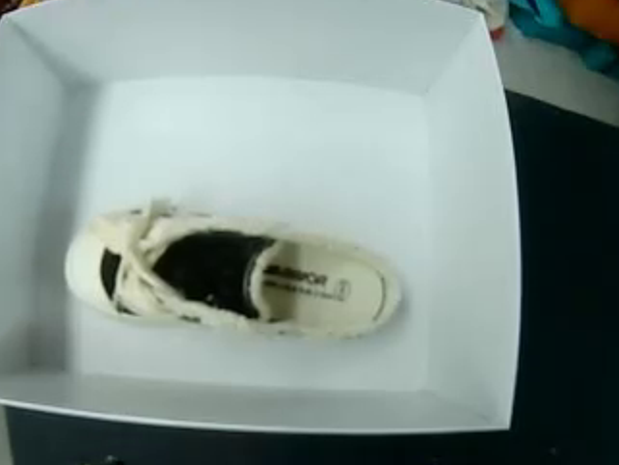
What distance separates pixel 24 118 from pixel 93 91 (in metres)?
0.093

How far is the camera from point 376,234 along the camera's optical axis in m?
0.360

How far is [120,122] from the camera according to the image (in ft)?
1.185

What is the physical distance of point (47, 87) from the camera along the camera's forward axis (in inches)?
12.68

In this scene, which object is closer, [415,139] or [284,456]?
[284,456]

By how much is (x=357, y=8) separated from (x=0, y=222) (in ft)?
1.071

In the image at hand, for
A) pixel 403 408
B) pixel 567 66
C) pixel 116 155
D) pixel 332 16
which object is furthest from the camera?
pixel 567 66

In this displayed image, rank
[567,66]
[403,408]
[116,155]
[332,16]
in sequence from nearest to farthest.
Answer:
1. [403,408]
2. [332,16]
3. [116,155]
4. [567,66]

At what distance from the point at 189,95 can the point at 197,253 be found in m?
0.184

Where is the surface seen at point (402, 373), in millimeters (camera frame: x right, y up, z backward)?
(83, -120, -335)

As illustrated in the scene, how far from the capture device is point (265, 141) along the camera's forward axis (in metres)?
0.368

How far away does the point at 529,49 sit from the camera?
1.428m

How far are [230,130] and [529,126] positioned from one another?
325 millimetres

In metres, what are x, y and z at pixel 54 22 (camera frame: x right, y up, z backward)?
(-0.201, 0.193, -0.262)

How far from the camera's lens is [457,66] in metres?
0.312

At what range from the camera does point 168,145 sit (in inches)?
14.16

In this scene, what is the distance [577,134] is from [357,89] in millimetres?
284

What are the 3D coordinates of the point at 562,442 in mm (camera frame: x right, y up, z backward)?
(283, -205, -337)

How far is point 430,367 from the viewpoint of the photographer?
1.089 ft

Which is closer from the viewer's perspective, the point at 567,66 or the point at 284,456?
the point at 284,456

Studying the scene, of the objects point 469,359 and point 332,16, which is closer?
point 469,359

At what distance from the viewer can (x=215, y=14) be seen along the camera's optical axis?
0.291m

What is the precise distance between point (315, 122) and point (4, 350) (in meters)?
0.344
